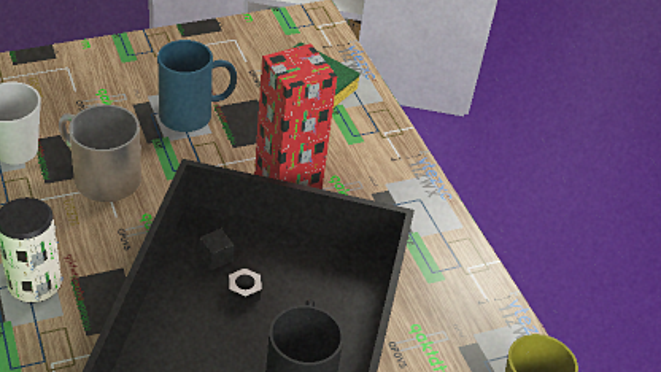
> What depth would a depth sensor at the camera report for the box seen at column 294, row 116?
1.28 m
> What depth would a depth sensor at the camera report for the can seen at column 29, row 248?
1.16 m
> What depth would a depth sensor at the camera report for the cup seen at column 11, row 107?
1.40 m
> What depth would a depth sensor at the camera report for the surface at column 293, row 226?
1.36 m
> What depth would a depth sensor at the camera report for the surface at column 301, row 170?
1.36 m
